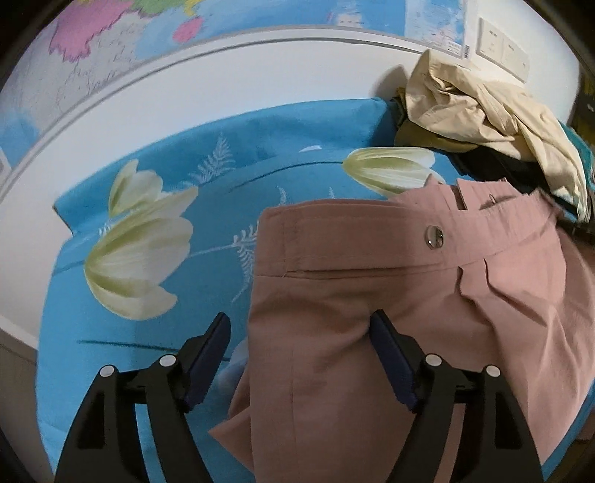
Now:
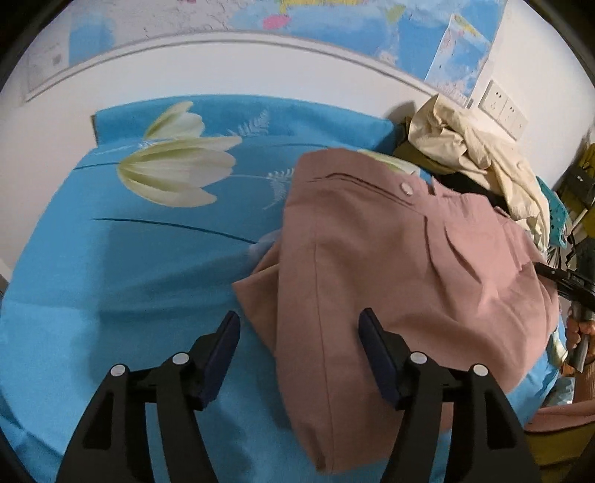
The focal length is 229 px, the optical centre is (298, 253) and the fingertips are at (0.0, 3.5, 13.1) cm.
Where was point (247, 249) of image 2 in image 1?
[218, 378]
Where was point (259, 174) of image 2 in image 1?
[222, 241]
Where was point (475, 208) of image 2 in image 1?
[514, 218]
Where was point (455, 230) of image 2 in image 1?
[498, 264]
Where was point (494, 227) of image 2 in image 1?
[539, 227]
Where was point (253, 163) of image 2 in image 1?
[215, 224]
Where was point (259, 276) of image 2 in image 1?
[234, 423]
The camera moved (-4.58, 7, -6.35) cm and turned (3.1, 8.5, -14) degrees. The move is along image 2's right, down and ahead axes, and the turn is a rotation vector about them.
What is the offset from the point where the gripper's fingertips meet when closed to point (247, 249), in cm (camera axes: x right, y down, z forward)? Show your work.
Same point in image 1: (218, 378)
Lens distortion: too large to triangulate
Estimated depth: about 17.1 cm
Right of the camera = (x - centre x) * depth / focal length = (247 - 298) * 17.1 / 229 = -3.8 cm
Down from the camera = (y - centre y) * depth / focal length = (249 - 253) * 17.1 / 229 = -0.3 cm
Offset = (right, down, depth) - fingertips = (-3.8, -0.3, 17.1) - (0.0, 3.5, 13.1) = (-3.8, -3.8, 4.0) cm
Would the fingertips close on that exact spot? no
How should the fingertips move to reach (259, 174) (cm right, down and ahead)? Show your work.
Same point in image 1: (222, 241)
Lens distortion: small
Corrected for the turn = (222, 241) rotated by (-3.1, -8.5, 14) degrees = (187, 230)
Shift in x = 187 - 259 = -72 px
Pixels from centre = 187 - 298 = -111 px
Depth = (focal length * move right - pixels from centre * move ahead) / shift = (229 * (-4.58) - (-111) * (-6.35)) / (-72) = (-1048.82 - 704.85) / (-72) = -1753.67 / (-72) = 24.4 cm
Right of the camera: about -4.4 cm
Down from the camera: about -9.0 cm
Offset = (right, down, depth) - fingertips = (-4.4, -9.0, 24.4) - (0.0, 3.5, 13.1) = (-4.4, -12.5, 11.3) cm
Would the fingertips close on that exact spot? no
